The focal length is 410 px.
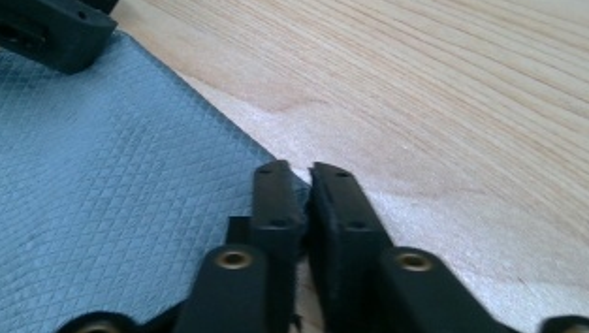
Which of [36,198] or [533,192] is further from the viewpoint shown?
[533,192]

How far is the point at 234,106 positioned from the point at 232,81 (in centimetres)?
1.0

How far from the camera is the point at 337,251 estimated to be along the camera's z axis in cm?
7.2

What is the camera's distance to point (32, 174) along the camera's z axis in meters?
0.101

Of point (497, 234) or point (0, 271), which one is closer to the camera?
point (0, 271)

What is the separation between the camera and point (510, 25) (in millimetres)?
147

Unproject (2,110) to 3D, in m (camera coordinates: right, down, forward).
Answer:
(-0.086, -0.017, 0.115)

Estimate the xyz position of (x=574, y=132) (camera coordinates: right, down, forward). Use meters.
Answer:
(0.083, -0.010, 0.127)

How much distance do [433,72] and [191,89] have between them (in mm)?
79

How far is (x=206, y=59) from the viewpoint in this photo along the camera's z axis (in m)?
0.143

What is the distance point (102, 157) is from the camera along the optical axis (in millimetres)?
102

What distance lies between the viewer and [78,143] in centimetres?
10.6

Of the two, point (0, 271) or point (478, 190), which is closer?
point (0, 271)

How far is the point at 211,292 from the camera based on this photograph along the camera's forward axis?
0.195 ft

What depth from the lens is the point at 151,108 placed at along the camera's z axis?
11.4 centimetres

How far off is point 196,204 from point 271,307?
1.39 inches

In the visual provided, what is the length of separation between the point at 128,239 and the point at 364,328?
56mm

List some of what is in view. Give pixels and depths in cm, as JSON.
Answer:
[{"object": "cloth", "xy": [57, 213], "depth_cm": 9.5}]
